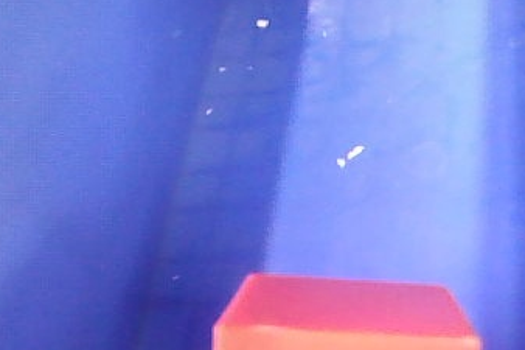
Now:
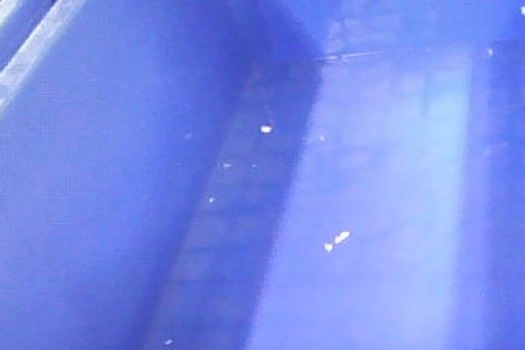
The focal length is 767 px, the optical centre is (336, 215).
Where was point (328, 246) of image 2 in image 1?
[341, 162]
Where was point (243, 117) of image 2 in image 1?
[236, 10]
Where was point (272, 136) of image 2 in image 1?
[270, 31]
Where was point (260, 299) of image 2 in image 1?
[270, 226]
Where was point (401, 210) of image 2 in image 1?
[419, 119]
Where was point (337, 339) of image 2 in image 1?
[357, 271]
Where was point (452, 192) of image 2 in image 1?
[475, 94]
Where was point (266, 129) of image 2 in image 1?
[262, 24]
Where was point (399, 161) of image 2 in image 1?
[414, 58]
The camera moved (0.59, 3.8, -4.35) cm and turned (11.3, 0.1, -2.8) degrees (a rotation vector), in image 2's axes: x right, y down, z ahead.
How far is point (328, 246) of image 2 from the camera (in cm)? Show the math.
Match in image 1: (341, 162)
Lens distortion: small
Without the rotation = (341, 162) rotated by (-11.3, -0.1, 2.8) degrees = (339, 314)
Shift in y = 314 − 246 = 68 px
Pixels from centre = 314 − 215 = 99 px
Depth = (focal length × move down − pixels from centre × move ahead) / shift = (767 × 3.8 − 99 × (-4.35)) / 68 = (2914.6 − (-430.65)) / 68 = 3345.25 / 68 = 49.2 cm
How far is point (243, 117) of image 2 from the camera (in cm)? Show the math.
Match in image 1: (236, 10)
Lens distortion: small
Without the rotation = (236, 10) rotated by (-11.3, -0.1, 2.8) degrees = (244, 161)
Shift in y = 161 − 117 = 44 px
Pixels from centre = 161 − 215 = -54 px
Depth = (focal length × move down − pixels from centre × move ahead) / shift = (767 × 3.8 − (-54) × (-4.35)) / 44 = (2914.6 − 234.9) / 44 = 2679.7 / 44 = 60.9 cm
